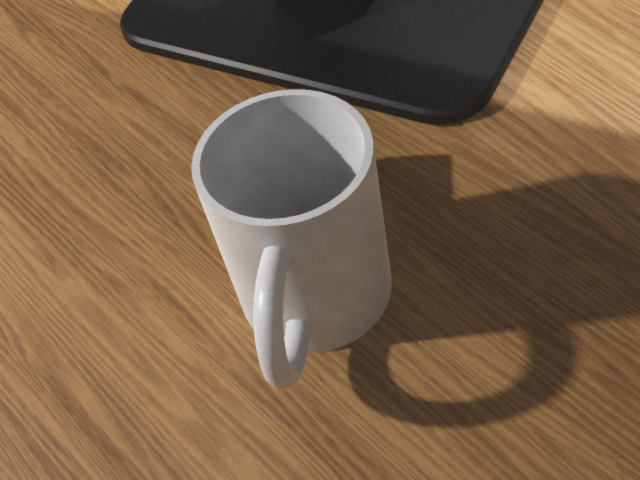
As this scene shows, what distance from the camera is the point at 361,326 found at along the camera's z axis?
35.3 cm

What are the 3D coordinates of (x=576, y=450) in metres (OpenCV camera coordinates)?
(0.093, 0.076, 0.316)

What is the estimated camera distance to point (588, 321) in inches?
13.67

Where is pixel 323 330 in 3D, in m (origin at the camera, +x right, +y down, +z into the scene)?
(0.001, 0.036, 0.344)

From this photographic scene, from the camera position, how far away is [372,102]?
1.403 feet

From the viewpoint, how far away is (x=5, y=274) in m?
0.405

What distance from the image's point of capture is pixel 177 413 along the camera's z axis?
1.142ft

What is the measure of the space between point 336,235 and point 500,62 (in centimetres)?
17.4

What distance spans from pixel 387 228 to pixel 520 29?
0.135 m

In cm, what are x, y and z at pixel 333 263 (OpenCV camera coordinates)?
(0.5, 0.8, 31.3)

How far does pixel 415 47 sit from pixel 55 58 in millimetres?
207

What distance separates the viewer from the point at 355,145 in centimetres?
33.0

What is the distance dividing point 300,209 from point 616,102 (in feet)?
0.532

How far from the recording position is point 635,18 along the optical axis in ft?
1.472

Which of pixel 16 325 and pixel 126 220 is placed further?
pixel 126 220

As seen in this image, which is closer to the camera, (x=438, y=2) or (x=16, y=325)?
(x=16, y=325)

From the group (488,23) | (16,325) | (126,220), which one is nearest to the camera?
(16,325)

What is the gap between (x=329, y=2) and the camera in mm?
467

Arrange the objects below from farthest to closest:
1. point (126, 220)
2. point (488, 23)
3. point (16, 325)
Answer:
point (488, 23)
point (126, 220)
point (16, 325)

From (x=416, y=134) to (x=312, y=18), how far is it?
98mm

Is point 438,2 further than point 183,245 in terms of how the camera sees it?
Yes

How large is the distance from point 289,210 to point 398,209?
0.169 ft

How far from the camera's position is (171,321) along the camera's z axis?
0.376 meters
